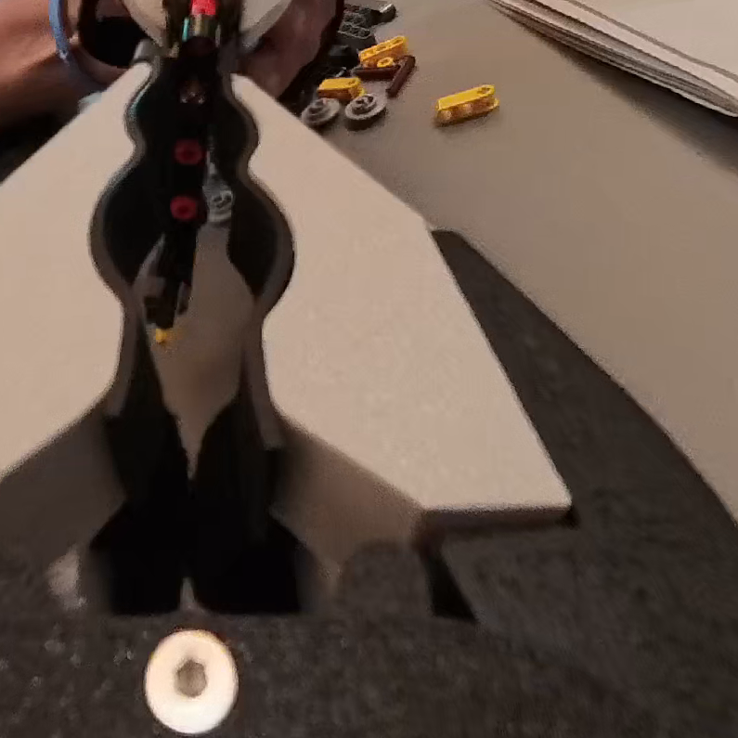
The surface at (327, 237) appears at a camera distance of 9.5 cm.
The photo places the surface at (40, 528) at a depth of 6.8 cm.
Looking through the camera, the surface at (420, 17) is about 35.3 cm away.
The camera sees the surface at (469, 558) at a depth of 7.0 cm.
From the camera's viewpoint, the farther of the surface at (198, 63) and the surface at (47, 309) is the surface at (198, 63).
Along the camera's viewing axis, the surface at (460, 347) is 8.5 cm out.
